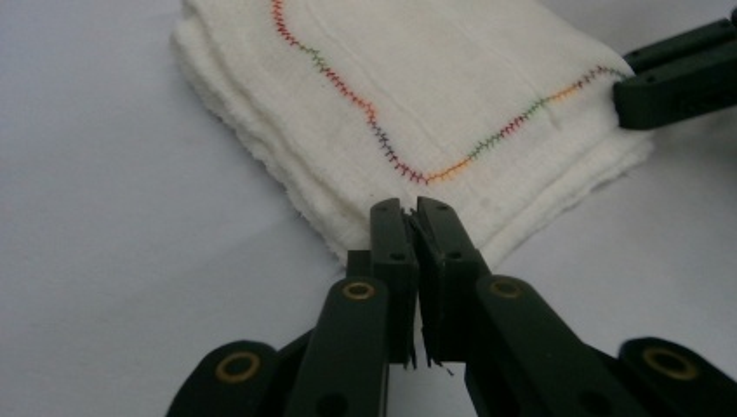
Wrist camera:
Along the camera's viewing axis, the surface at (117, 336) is 9.7 cm out.
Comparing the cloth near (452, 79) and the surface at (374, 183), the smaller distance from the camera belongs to the surface at (374, 183).
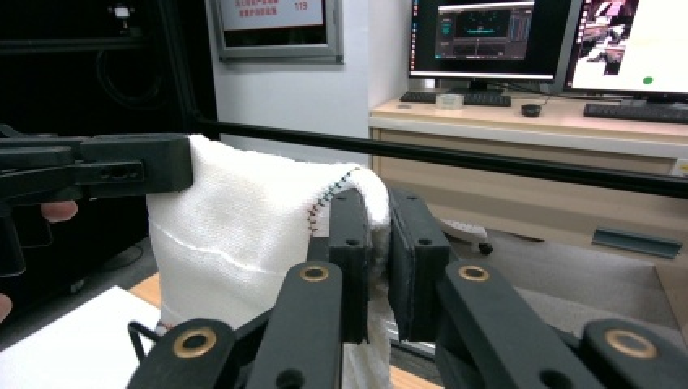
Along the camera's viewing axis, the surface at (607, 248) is 116.0 cm out.
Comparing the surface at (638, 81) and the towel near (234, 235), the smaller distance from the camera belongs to the towel near (234, 235).
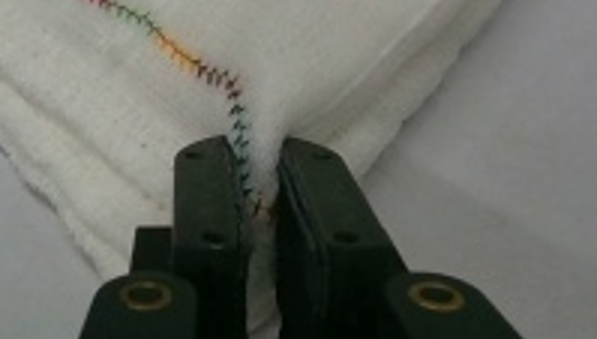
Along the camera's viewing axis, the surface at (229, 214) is 7.7 cm out.
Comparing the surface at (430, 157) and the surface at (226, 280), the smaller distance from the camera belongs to the surface at (226, 280).
